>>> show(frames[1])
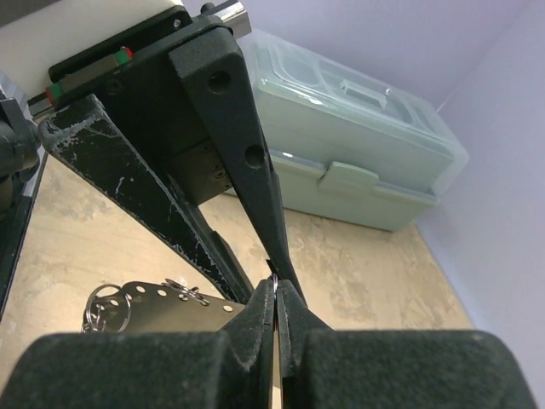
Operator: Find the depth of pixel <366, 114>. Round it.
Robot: around 56 centimetres
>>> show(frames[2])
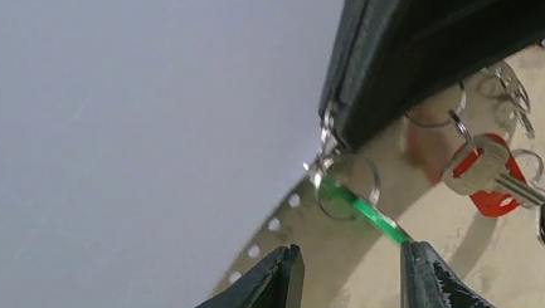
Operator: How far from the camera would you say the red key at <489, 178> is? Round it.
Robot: around 19 centimetres
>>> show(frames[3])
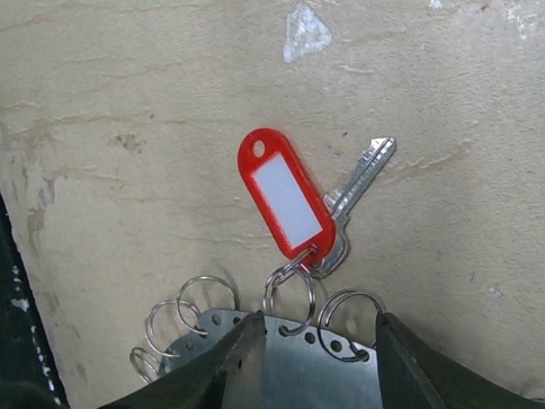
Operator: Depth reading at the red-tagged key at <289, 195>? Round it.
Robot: around 16 centimetres
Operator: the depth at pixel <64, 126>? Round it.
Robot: around 22 centimetres
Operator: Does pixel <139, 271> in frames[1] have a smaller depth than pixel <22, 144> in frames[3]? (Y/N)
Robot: N
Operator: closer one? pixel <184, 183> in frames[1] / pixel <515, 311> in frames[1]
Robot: pixel <184, 183> in frames[1]
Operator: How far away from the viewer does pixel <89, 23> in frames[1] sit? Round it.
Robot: around 11 centimetres
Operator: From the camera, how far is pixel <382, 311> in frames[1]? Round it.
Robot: around 59 centimetres
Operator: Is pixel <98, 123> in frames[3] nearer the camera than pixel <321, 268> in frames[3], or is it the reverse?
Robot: pixel <321, 268> in frames[3]
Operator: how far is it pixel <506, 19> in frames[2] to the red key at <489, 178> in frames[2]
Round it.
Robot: around 6 centimetres
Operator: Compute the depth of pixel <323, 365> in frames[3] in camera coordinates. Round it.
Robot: around 16 centimetres
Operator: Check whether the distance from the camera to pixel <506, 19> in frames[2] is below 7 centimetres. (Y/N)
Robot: N
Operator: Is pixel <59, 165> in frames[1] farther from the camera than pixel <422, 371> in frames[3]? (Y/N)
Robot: Y
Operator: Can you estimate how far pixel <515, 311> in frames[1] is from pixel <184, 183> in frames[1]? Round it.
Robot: around 69 centimetres
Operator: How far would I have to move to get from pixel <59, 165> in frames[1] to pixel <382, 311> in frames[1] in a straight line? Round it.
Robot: around 53 centimetres
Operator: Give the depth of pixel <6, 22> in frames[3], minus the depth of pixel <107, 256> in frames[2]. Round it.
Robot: -45 centimetres
